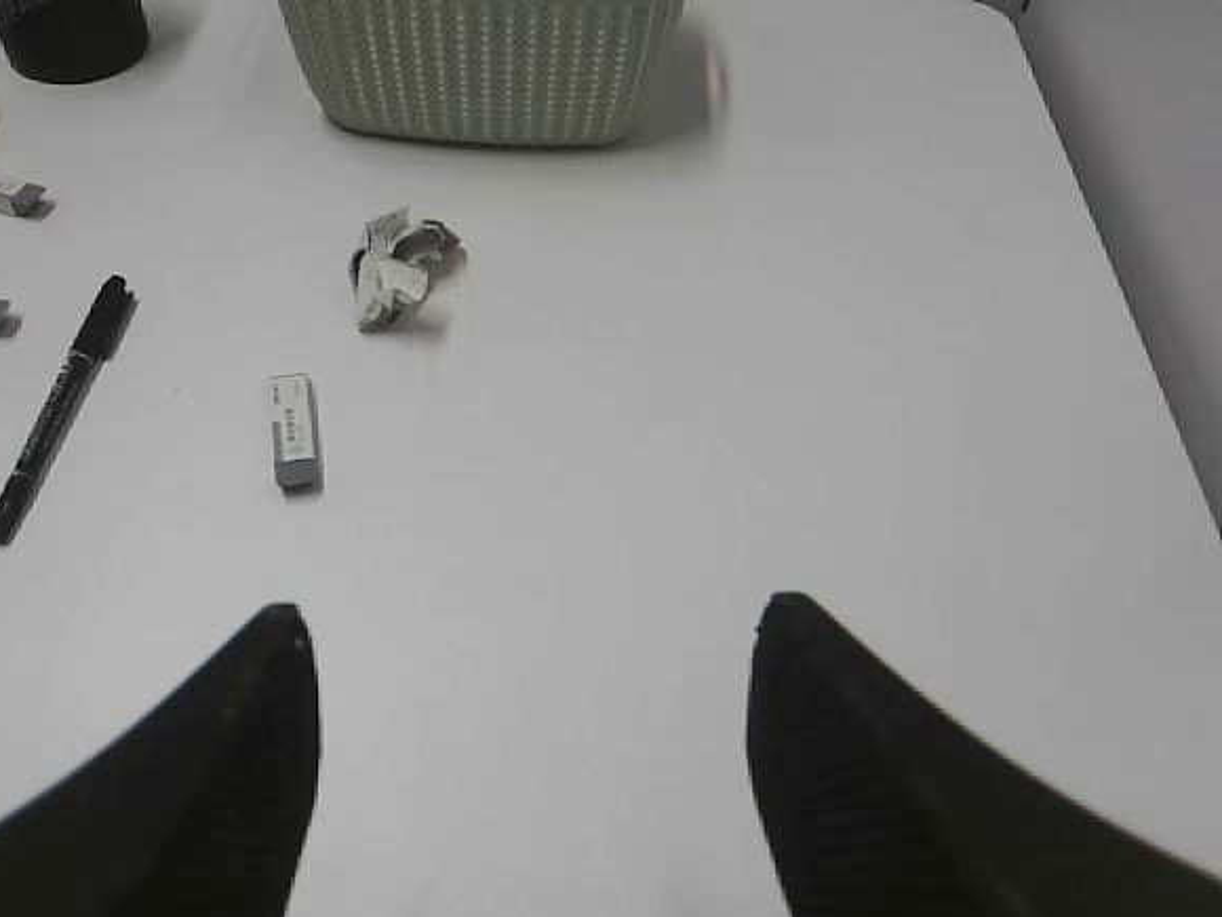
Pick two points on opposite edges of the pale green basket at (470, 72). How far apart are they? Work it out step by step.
Actual size ~ 17.2 cm
Edge pixels: (304, 72), (654, 72)
Size in the image = 654 - 304 = 350 px
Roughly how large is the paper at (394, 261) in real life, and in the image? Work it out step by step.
Actual size ~ 5.2 cm
Edge pixels: (358, 322), (420, 221)
Size in the image = sqrt((420 - 358)**2 + (322 - 221)**2) = 119 px
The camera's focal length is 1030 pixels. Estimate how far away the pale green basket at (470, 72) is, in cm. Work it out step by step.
Depth = focal length * actual size / size in the image = 1030 * 17.2 / 350 = 50.6 cm
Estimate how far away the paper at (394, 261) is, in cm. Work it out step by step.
Depth = focal length * actual size / size in the image = 1030 * 5.2 / 119 = 45.0 cm
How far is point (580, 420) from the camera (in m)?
0.433
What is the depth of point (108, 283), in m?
0.458
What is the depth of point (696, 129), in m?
0.559
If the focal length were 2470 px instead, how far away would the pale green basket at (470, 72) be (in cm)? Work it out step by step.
Depth = focal length * actual size / size in the image = 2470 * 17.2 / 350 = 121.4 cm
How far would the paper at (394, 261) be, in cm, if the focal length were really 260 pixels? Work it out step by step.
Depth = focal length * actual size / size in the image = 260 * 5.2 / 119 = 11.4 cm
